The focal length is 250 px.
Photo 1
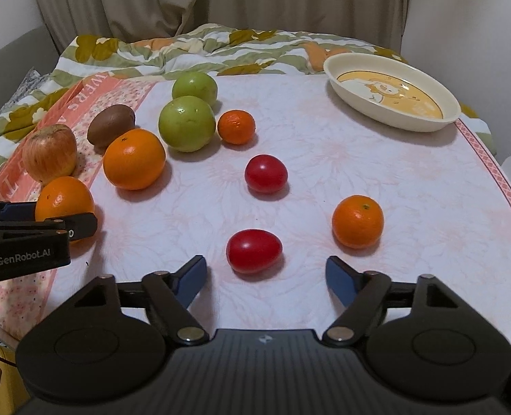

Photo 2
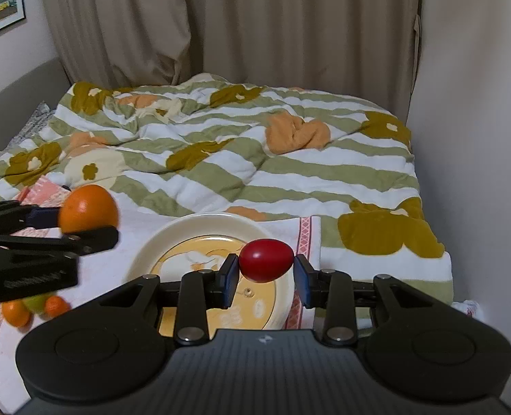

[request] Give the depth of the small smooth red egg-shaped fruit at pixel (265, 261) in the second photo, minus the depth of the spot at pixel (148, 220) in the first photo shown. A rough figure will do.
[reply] -6 cm
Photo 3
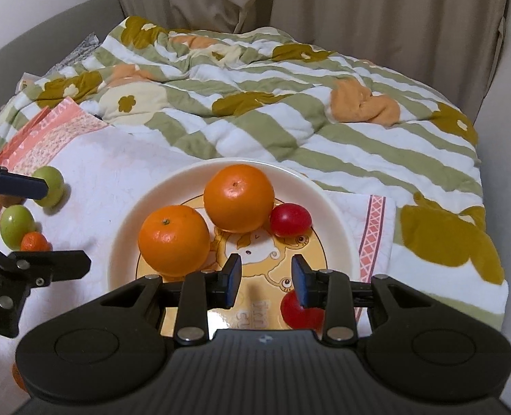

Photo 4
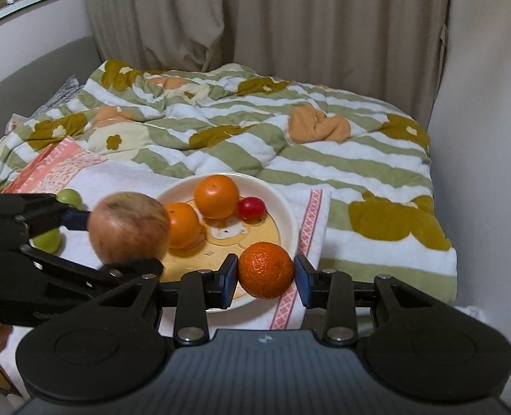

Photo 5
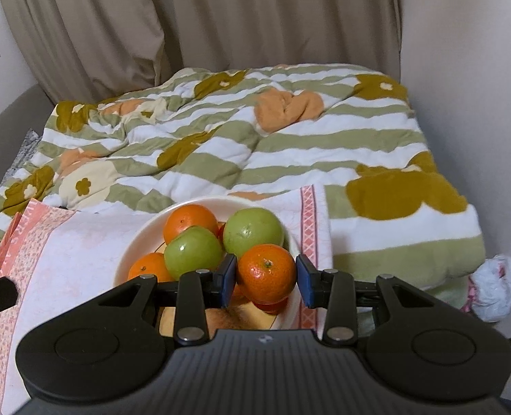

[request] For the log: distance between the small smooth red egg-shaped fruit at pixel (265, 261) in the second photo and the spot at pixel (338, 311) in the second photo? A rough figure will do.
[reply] 7 cm
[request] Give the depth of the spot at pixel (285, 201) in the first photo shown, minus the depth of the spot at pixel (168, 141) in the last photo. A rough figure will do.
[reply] -58 cm
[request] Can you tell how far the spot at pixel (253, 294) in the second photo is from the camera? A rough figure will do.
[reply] 29 cm
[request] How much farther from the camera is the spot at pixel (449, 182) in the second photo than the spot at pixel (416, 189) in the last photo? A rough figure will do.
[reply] 31 cm
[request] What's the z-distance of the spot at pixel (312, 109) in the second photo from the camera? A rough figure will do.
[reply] 96 cm
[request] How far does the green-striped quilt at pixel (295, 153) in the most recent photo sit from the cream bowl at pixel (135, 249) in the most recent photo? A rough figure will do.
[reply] 49 cm
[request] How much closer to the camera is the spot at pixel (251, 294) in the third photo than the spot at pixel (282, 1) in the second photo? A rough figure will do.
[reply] 71 cm
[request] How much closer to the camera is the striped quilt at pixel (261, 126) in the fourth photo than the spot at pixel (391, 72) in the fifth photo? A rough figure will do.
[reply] 20 cm
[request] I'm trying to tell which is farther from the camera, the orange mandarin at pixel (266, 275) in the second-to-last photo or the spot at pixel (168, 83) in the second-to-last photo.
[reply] the spot at pixel (168, 83) in the second-to-last photo
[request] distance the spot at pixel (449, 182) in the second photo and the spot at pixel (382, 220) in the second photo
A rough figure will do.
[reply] 47 cm
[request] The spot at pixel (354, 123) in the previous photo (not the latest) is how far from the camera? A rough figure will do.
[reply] 82 cm
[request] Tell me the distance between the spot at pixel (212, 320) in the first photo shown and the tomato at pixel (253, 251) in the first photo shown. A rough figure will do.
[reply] 5 cm
